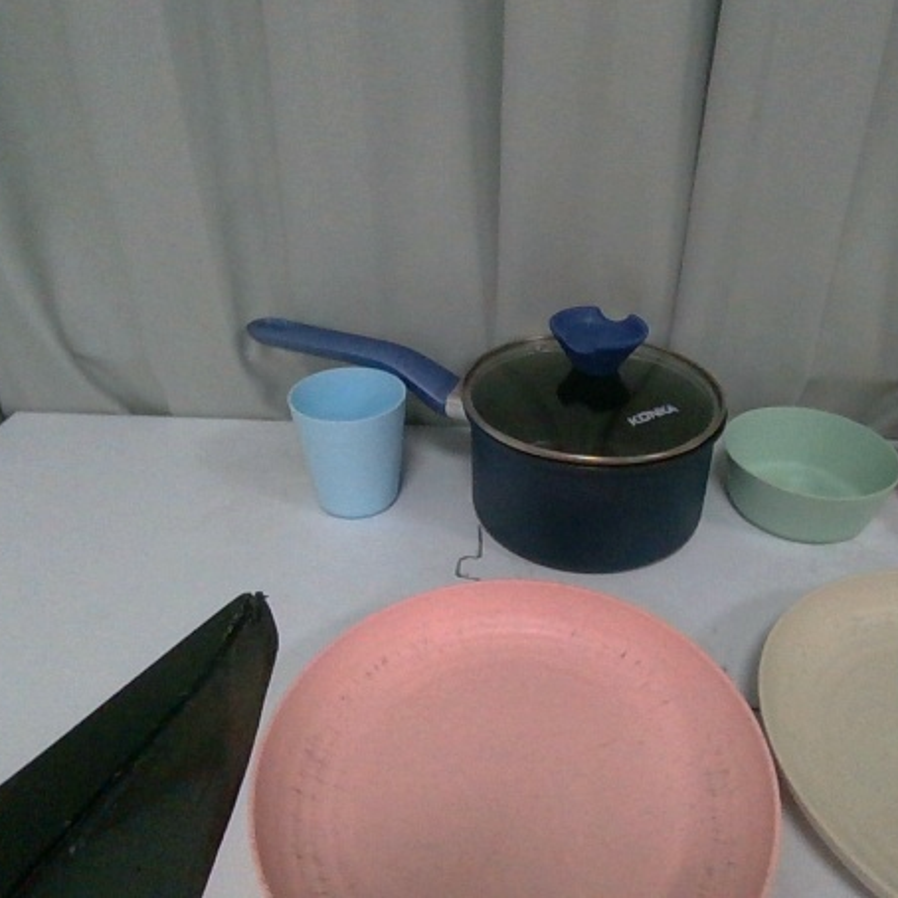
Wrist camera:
What advance is still needed to bring the fingertips level with the pink plate located at column 513, row 748, in mm? Digits only.
Answer:
177
Which way should you move, and how far in each direction, so you point directly at the pink plate located at column 513, row 748, in mm?
Answer:
left: 6, then down: 253
